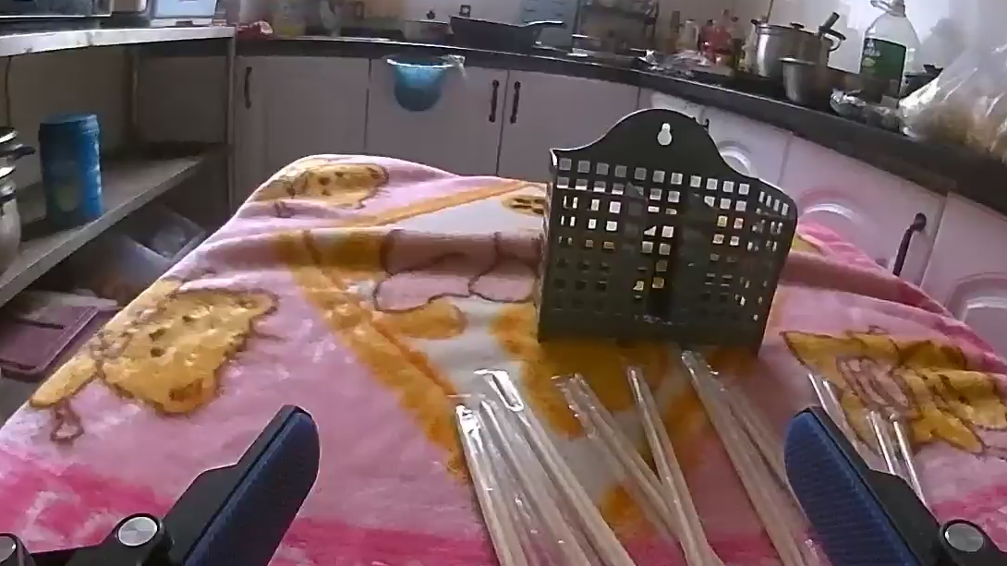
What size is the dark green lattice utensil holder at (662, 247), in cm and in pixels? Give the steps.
True size ≈ 17.6 cm
Edges: (662, 342), (678, 113)
Apparent size = √((678 − 662)² + (342 − 113)²) = 230 px
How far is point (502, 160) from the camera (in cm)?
171.7
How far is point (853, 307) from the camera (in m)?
0.529
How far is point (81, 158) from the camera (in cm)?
75.2
